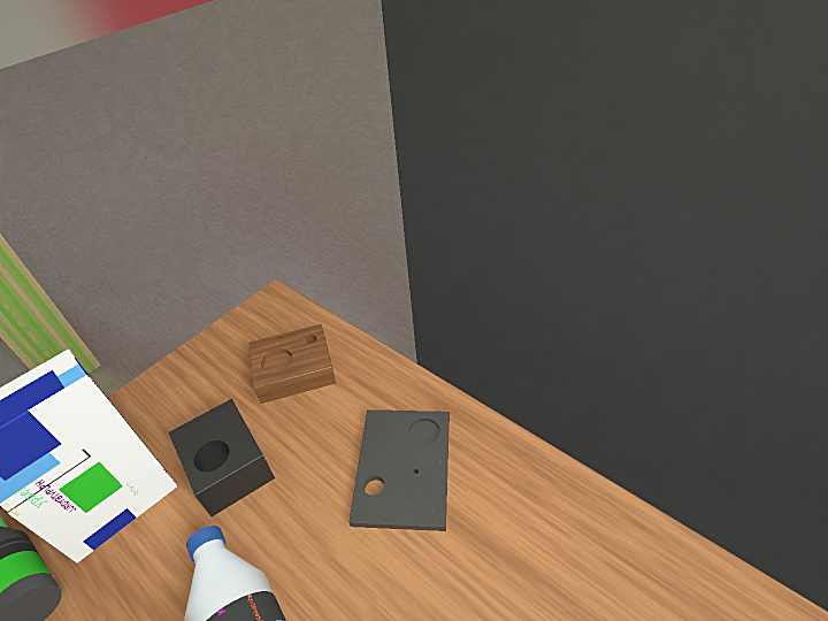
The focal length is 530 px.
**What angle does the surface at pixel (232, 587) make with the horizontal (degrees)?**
21

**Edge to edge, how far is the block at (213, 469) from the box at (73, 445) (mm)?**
17

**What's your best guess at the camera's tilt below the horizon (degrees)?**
45

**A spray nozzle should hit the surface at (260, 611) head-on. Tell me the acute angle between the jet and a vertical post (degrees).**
42

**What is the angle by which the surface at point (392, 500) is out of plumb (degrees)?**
90

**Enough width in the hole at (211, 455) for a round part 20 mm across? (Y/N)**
Y

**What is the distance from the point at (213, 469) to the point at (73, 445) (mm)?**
133

